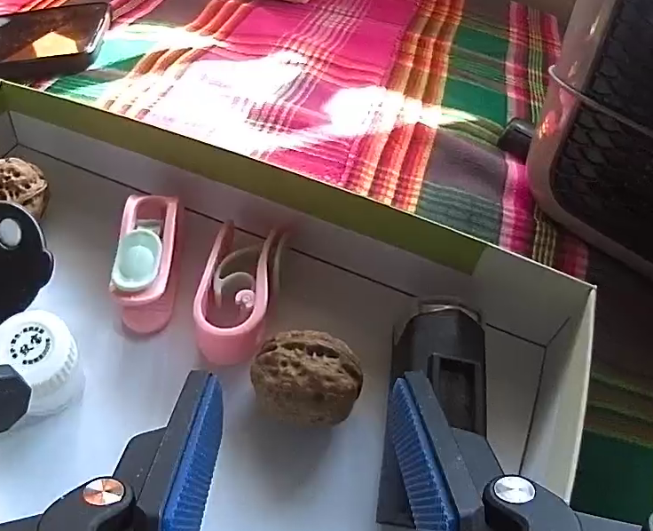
Looking through the camera, pixel column 99, row 316 is about 168 millimetres away.
Along the camera's viewing axis, pixel column 245, row 242 is 187 millimetres out.
Seen from the camera, the black block seen at column 443, row 354 lies at a depth of 147 millimetres.
Taking depth into account, pixel column 149, row 511 and the black block seen at column 443, row 354 are 94 millimetres apart.
As for pixel column 414, row 384 and pixel column 149, row 511, the farther away is pixel column 414, row 384.
